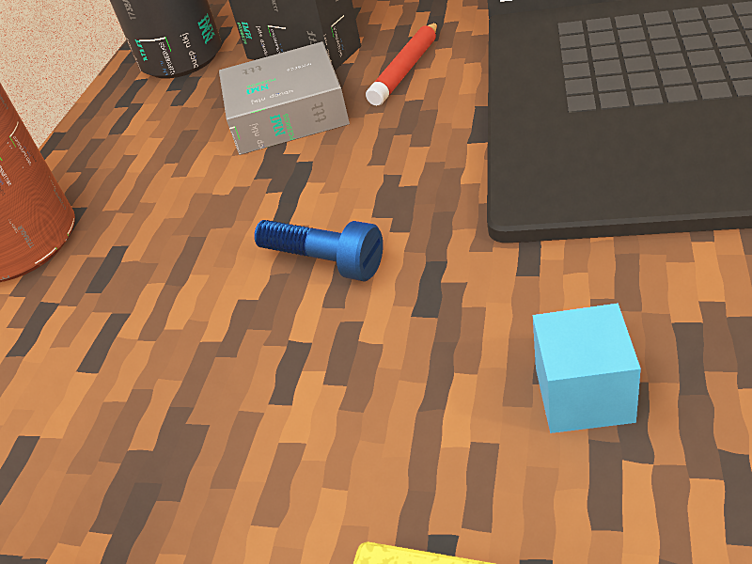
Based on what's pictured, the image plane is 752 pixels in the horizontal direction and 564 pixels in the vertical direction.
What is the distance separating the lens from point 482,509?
1.024 feet

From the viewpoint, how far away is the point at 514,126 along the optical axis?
47.3 cm

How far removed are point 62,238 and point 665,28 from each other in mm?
409

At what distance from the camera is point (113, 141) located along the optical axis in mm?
569

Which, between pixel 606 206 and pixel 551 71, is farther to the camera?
pixel 551 71

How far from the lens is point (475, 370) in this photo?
36.2 centimetres

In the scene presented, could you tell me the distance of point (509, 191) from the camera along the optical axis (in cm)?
43.1

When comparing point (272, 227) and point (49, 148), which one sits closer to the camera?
point (272, 227)

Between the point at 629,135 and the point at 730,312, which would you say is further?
the point at 629,135

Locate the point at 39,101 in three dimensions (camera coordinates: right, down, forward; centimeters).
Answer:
(-96.0, -51.3, 224.5)

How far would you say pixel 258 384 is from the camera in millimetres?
379

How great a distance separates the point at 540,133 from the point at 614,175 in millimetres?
59

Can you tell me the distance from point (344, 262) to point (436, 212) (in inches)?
2.94

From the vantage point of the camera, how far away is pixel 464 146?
0.489 meters

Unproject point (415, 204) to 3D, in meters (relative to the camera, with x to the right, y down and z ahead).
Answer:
(0.023, -0.045, 0.456)

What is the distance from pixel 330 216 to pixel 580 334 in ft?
0.619

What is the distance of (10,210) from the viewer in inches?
17.49
